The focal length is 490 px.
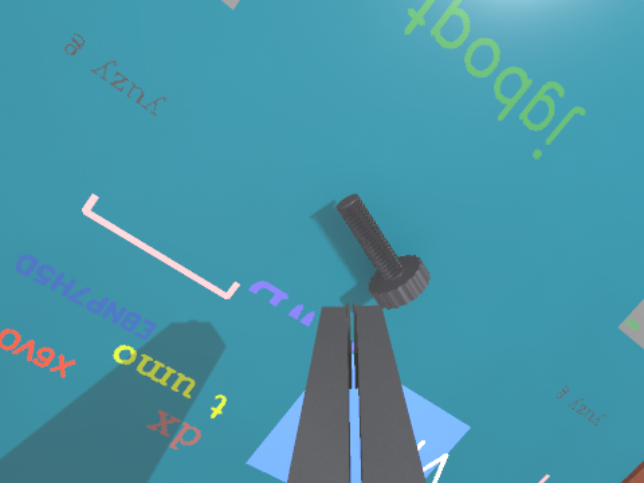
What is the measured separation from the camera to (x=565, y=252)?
8.47 inches

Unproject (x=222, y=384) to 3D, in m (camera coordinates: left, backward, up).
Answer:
(0.042, -0.213, -0.061)

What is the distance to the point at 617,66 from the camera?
0.631 feet

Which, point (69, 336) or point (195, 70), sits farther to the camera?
point (69, 336)

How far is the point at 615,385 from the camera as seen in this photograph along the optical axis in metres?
0.24

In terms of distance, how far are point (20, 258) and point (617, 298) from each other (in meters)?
0.25

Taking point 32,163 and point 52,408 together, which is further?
point 52,408

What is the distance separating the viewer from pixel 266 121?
18.2 cm

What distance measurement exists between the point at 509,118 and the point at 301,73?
3.31 inches

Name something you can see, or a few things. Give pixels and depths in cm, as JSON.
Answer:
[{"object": "bolt", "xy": [393, 273], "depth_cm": 19.0}]

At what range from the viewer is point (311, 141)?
0.612 ft

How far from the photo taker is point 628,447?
25.6 centimetres

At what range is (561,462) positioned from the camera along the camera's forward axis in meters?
0.25

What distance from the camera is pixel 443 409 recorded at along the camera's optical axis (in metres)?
0.23

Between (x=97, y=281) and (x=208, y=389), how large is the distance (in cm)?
6.4

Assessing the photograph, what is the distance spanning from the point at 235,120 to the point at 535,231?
0.13 metres

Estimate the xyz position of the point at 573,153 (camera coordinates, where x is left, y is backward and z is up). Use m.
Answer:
(-0.105, -0.201, 0.037)
